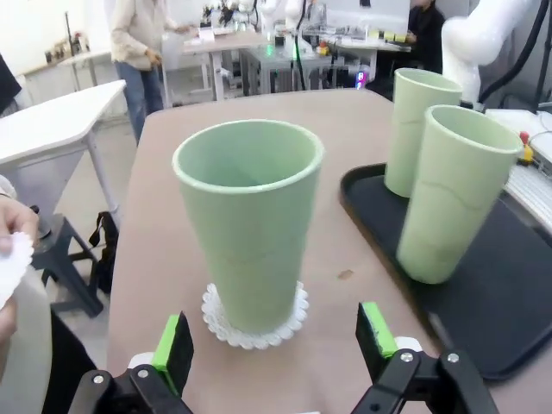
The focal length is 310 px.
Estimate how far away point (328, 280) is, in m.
0.298
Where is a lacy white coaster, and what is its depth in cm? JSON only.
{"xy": [213, 310], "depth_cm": 27.2}
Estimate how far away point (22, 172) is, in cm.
248.0
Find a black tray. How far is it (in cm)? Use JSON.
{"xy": [492, 312], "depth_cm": 24.8}
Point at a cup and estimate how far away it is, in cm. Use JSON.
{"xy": [246, 172], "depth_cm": 22.8}
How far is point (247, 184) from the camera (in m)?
0.234
